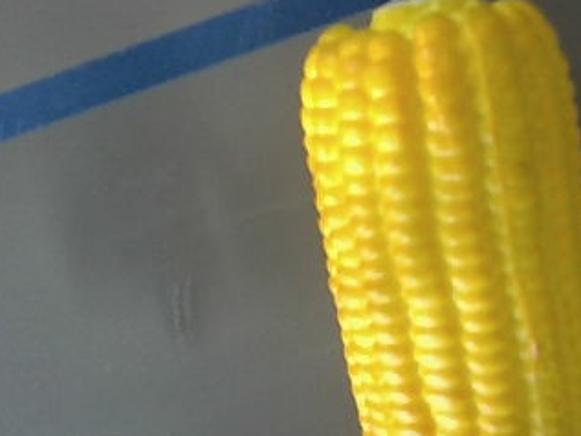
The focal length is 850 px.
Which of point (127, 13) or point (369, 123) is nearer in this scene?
point (369, 123)

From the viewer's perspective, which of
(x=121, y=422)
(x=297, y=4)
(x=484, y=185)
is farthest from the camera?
(x=121, y=422)

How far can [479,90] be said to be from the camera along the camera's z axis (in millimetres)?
150

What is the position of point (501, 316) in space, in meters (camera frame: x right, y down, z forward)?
(0.039, 0.018, 0.157)

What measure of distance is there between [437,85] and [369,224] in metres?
0.029

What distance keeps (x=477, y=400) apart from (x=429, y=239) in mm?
32

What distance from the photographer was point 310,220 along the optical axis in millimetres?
196

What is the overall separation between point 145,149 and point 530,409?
0.098 m

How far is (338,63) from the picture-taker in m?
0.156

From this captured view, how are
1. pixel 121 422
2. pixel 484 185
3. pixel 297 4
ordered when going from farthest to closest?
pixel 121 422 → pixel 297 4 → pixel 484 185

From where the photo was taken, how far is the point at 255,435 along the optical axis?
20.8cm

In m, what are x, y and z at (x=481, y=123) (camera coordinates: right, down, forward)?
(0.034, -0.017, 0.151)

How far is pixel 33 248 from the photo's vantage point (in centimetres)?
19.8

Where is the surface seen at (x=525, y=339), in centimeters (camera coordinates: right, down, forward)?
(4.3, 2.2, 15.8)

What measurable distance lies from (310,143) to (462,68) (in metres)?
0.034

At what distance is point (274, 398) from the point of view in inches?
8.10

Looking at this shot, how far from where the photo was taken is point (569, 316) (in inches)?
6.33

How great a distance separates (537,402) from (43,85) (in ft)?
0.406

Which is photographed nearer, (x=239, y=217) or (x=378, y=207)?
(x=378, y=207)

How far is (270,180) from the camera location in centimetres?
19.4

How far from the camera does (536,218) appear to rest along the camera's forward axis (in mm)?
155

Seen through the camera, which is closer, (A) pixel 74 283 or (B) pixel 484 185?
(B) pixel 484 185
